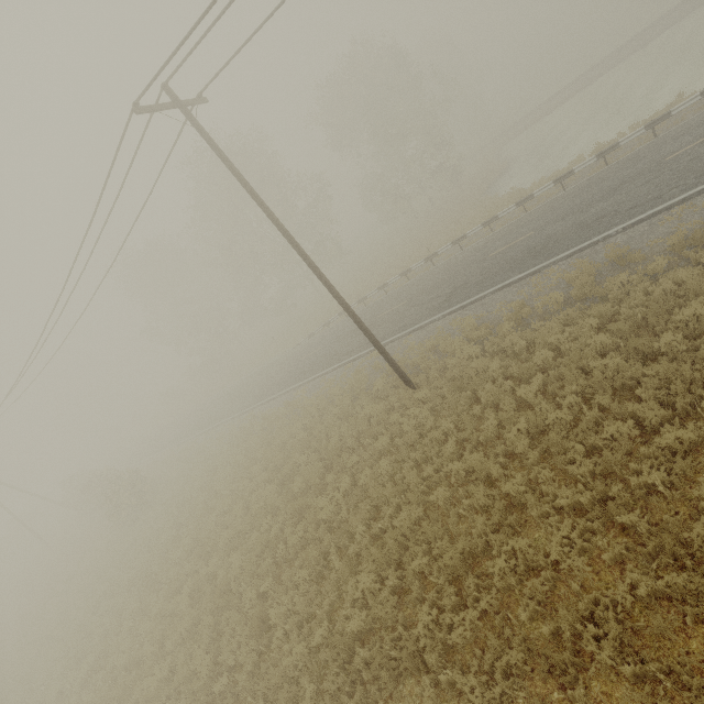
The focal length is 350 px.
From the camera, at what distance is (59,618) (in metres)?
19.0

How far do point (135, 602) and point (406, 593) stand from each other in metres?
12.7

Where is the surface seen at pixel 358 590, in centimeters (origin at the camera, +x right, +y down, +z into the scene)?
(14, 542, 802)

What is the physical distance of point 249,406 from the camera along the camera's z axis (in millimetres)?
26172

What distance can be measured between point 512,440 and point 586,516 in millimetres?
2253

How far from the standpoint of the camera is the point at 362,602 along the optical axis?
830cm

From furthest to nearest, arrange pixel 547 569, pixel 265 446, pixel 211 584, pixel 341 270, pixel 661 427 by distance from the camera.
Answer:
pixel 341 270 > pixel 265 446 > pixel 211 584 > pixel 661 427 > pixel 547 569

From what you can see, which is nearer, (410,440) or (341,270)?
(410,440)

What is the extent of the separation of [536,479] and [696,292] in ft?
20.5

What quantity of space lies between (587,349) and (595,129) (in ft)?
84.3

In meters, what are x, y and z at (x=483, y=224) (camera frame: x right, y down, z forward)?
(7.82, -7.56, 20.94)

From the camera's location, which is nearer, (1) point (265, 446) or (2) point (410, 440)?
(2) point (410, 440)

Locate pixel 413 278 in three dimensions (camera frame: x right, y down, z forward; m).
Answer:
(4.29, -5.14, 24.73)

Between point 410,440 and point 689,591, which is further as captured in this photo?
point 410,440

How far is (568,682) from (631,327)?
8.12 m

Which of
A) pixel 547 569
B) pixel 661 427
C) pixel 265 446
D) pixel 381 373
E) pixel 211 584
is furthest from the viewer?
pixel 265 446

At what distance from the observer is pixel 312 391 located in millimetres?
20672

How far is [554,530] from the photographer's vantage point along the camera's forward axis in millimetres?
6734

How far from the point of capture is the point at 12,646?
19.7 metres

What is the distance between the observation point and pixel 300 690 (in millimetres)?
7246
